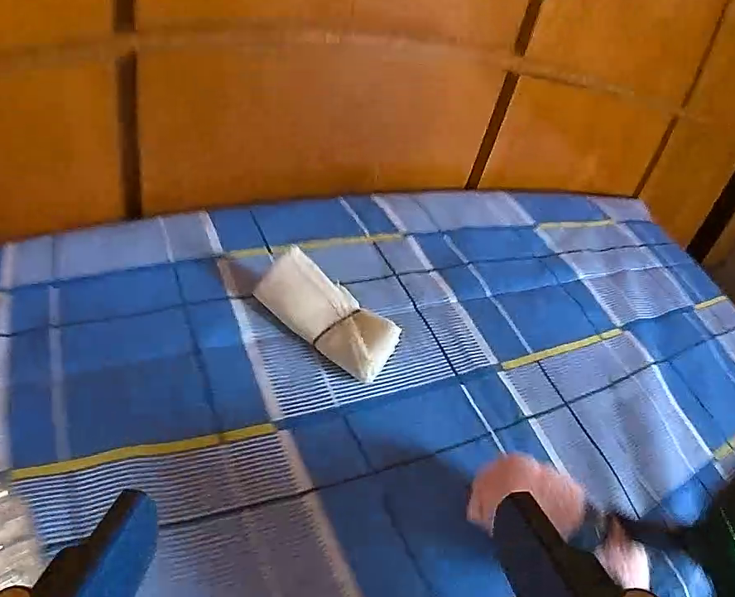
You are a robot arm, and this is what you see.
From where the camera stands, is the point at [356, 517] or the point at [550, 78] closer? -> point at [356, 517]
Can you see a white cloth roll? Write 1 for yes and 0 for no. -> 1
